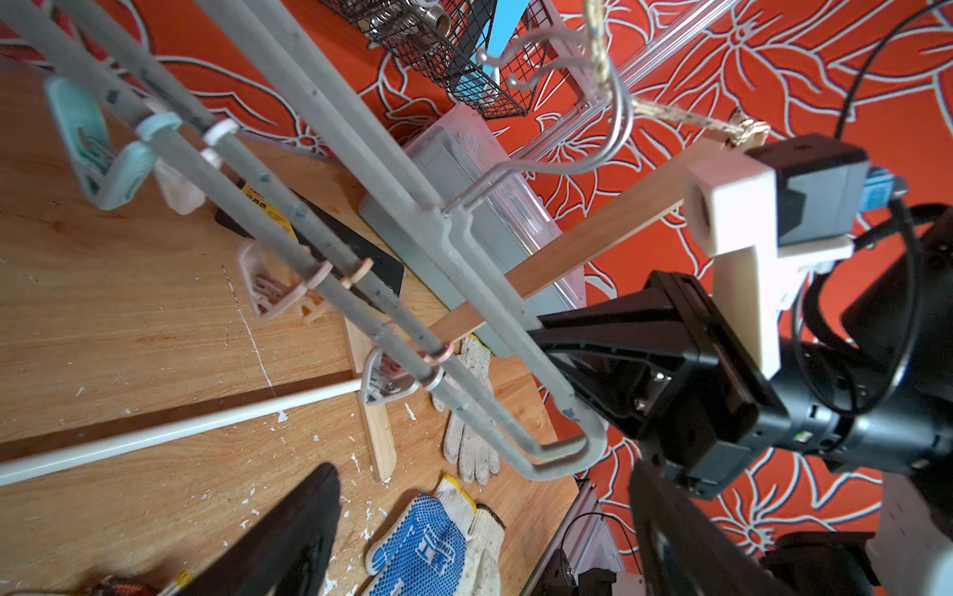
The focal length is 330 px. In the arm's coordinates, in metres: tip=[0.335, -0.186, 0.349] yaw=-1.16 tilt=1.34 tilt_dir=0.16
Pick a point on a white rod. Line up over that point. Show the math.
White rod: pixel (124, 445)
Where the gripper would land: (170, 571)
Gap right in the image: about -0.071 m
Gap up in the image: about 0.066 m
Image right, in the arm's axes = (cos(yaw), sin(yaw)) = (cos(-1.16), sin(-1.16)) = (0.399, -0.917)
Image up, in the arm's axes = (-sin(yaw), cos(yaw)) = (0.917, 0.399)
Move = gap right * image right + gap up * image up = -0.071 * (0.399, -0.917) + 0.066 * (0.917, 0.399) = (0.032, 0.091) m
Target = tip + move = (0.335, -0.186) + (0.032, 0.091) = (0.367, -0.095) m
Length of the move = sqrt(0.032^2 + 0.091^2) = 0.096 m
Lined up before the move (within 0.02 m)? 0.096 >= 0.02, so no
